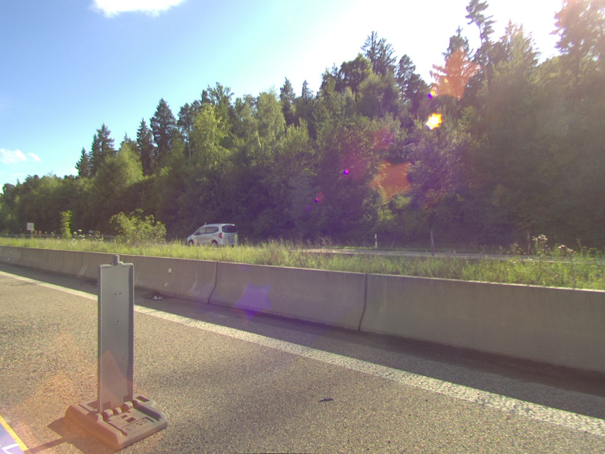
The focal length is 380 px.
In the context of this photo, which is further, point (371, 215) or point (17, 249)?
point (371, 215)

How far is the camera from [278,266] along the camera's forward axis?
269 inches

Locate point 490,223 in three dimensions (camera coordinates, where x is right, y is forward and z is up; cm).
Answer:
(1164, 2428, 20)

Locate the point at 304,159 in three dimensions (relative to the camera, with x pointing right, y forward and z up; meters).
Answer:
(0.10, 33.60, 5.79)

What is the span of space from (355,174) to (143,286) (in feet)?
81.2

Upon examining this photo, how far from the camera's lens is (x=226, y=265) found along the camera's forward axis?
7.54 meters

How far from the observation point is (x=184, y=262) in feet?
27.8

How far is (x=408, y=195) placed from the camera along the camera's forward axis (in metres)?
34.4

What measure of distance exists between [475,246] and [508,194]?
3.69 metres

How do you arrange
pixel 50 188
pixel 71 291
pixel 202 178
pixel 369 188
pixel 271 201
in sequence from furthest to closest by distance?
pixel 50 188, pixel 202 178, pixel 271 201, pixel 369 188, pixel 71 291

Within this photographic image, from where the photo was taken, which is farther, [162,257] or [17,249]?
[17,249]

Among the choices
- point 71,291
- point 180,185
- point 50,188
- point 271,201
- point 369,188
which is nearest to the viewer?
point 71,291

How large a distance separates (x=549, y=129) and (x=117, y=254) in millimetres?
30260

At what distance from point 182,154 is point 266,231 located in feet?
69.3

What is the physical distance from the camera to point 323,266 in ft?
21.0

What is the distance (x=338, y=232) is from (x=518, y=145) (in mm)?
14201

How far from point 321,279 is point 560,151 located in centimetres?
2383

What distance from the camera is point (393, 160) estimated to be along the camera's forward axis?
43.2 meters

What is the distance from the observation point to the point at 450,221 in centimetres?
2678

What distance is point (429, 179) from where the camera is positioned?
28189mm

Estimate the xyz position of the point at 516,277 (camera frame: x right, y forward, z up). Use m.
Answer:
(2.61, 4.80, -0.61)

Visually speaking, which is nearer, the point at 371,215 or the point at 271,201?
the point at 371,215

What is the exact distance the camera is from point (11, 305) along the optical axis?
24.3 ft
